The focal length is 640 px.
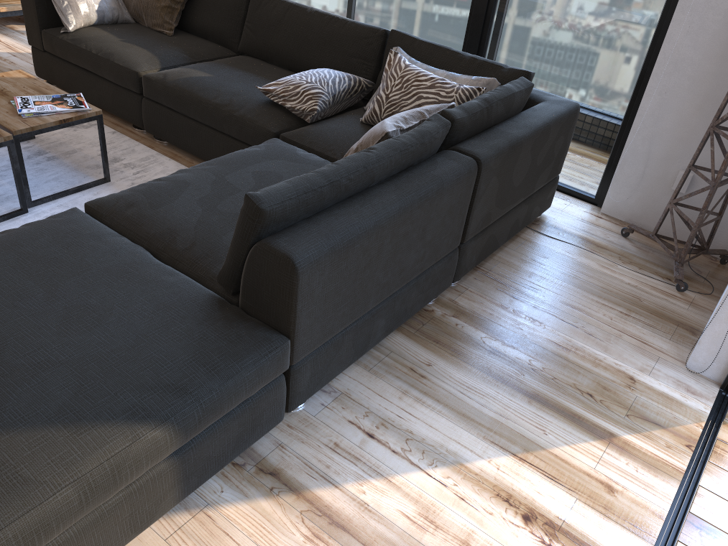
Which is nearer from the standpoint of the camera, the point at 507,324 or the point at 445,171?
the point at 445,171

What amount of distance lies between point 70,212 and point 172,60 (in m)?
1.67

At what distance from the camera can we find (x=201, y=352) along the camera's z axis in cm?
160

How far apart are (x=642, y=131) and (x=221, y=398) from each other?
2482 millimetres

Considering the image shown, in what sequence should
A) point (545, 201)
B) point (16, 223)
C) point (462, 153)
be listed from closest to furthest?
1. point (462, 153)
2. point (16, 223)
3. point (545, 201)

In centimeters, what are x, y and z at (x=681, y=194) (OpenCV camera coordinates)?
(153, -38, 308)

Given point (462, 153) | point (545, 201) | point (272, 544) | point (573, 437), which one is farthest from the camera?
point (545, 201)

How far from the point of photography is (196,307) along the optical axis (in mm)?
1743

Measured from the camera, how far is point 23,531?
3.95 ft

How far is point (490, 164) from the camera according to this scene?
234 centimetres

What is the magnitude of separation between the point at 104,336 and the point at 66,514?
1.51 feet

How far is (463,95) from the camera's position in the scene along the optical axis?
8.93ft

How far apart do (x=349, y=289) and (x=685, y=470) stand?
1.17 m

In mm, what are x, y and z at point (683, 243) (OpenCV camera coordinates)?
(1506, -140, 3004)

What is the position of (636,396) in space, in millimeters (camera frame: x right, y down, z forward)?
(940, 428, 2193)

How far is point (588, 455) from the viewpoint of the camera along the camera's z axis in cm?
195

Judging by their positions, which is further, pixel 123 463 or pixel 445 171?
pixel 445 171

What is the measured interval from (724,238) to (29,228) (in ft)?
9.69

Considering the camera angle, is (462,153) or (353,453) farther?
(462,153)

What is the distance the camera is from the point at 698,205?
3.05 metres

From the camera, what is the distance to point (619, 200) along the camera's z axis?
3.28 m

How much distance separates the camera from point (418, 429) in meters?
1.95

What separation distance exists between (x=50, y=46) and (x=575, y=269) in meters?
3.13
